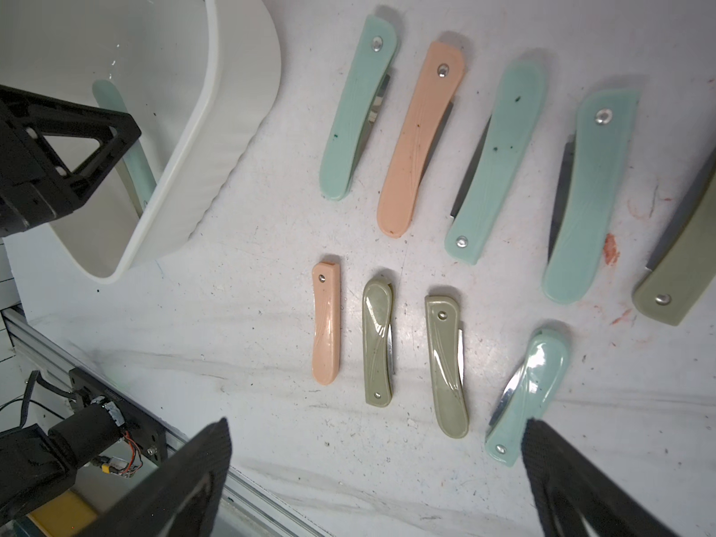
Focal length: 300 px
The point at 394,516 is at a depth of 27.3 centimetres.
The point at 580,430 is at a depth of 17.9 centimetres.
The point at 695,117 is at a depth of 12.3 centimetres.
